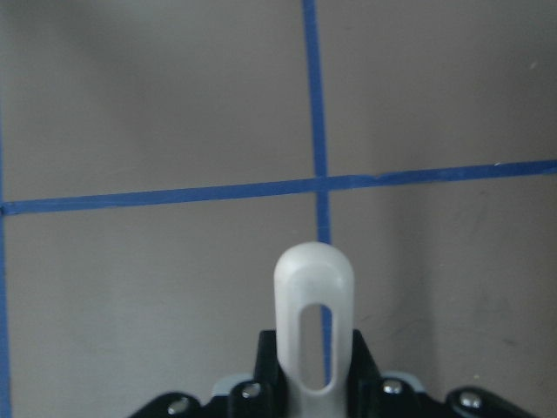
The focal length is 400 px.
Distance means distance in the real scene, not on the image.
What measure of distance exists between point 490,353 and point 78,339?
0.303 m

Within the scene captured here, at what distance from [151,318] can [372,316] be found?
16.2 centimetres

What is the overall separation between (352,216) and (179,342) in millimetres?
157

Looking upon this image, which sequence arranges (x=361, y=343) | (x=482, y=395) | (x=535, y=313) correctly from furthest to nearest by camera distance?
(x=535, y=313) > (x=361, y=343) > (x=482, y=395)

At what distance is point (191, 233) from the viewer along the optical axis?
0.299 metres

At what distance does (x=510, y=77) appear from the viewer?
0.294 metres

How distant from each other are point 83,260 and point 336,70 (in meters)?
0.235

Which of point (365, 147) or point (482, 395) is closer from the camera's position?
point (482, 395)

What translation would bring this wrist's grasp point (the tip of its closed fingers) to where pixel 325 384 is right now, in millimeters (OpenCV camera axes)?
(22, 70, 135)

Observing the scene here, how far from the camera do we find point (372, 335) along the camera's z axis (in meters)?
0.295

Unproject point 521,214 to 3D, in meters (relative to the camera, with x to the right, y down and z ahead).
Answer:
(0.176, 0.003, 0.293)

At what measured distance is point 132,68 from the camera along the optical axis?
0.302 m

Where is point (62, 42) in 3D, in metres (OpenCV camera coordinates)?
(-0.164, -0.127, 0.304)

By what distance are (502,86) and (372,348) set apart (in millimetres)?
214

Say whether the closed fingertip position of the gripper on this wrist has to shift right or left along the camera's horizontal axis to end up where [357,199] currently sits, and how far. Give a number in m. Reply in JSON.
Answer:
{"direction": "right", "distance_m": 0.045}

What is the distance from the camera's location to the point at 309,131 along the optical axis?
298mm

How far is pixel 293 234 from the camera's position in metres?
0.297

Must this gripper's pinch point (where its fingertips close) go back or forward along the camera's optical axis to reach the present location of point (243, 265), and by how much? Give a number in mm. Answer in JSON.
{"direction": "forward", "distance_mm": 137}

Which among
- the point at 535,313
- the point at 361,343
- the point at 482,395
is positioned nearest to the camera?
the point at 482,395

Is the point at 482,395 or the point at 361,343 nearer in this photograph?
the point at 482,395

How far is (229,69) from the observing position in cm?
30.0

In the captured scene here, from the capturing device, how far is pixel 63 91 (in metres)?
0.303

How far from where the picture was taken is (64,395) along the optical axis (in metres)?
0.300

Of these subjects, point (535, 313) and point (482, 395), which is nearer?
point (482, 395)

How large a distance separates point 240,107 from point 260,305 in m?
0.147

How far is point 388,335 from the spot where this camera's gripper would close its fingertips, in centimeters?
15.4

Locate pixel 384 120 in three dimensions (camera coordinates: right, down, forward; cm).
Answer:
(7.7, -6.6, 29.6)
